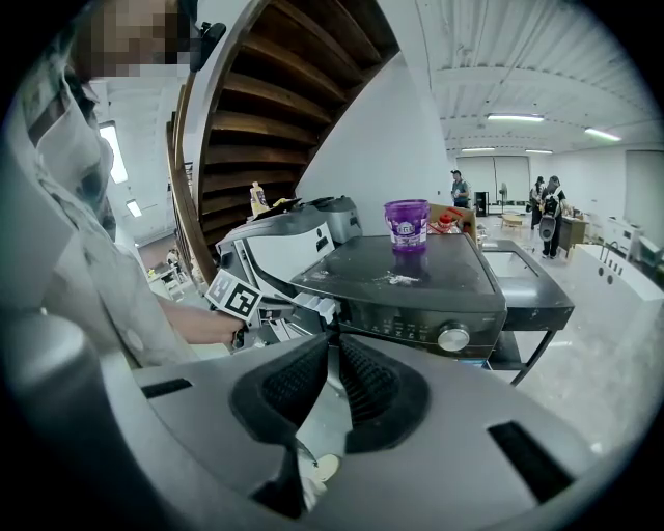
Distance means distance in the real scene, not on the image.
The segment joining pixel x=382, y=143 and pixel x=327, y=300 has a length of 1.71 meters.
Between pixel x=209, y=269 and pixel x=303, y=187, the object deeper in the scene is pixel x=303, y=187.
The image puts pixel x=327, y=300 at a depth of 0.44 meters.
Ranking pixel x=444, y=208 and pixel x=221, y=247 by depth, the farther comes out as pixel x=444, y=208.
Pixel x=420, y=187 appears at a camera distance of 1.38 meters.
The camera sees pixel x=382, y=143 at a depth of 1.37 meters.
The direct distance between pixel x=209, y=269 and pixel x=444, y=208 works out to 2.28 meters.
